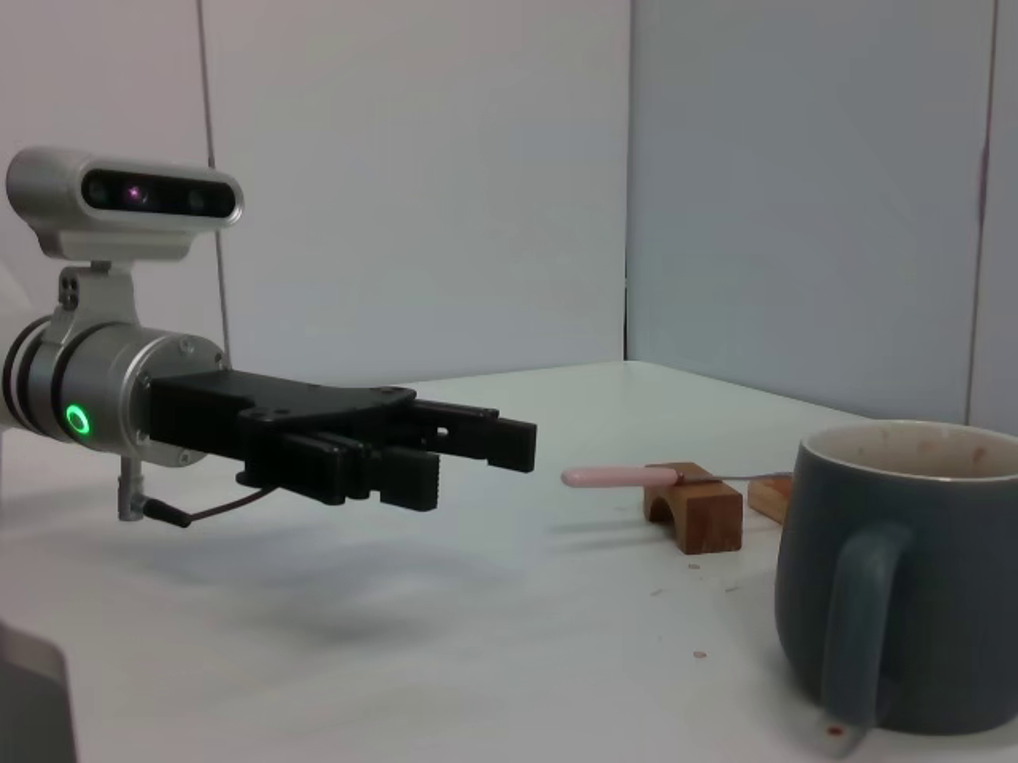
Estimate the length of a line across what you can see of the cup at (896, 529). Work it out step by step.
Real span ≈ 11.5 cm
Opposite edges: (896, 420), (896, 730)
Span in pixels = 730 - 420 = 310 px
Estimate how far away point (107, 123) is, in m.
0.747
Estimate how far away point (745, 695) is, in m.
0.341
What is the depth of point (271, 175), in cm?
80.8
